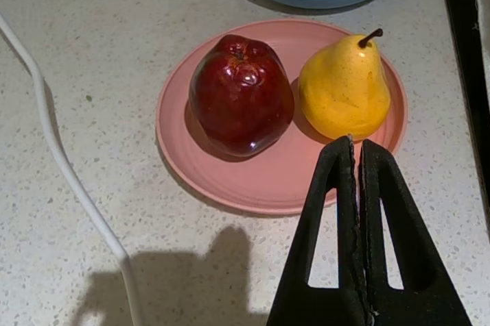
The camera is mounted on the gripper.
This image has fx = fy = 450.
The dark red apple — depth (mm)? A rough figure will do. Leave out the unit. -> 277
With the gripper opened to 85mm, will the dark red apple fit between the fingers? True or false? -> True.
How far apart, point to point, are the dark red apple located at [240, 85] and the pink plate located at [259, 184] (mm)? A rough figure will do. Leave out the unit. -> 77
